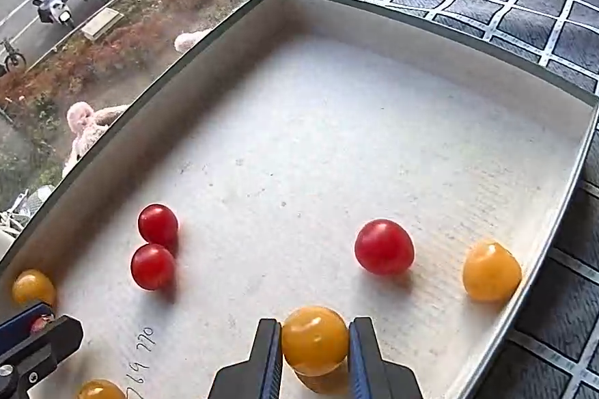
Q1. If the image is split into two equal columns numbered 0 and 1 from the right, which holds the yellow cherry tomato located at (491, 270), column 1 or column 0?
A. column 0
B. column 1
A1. A

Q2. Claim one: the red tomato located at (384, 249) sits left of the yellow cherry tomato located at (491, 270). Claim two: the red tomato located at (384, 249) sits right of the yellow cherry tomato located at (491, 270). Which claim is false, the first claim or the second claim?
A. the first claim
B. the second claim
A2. B

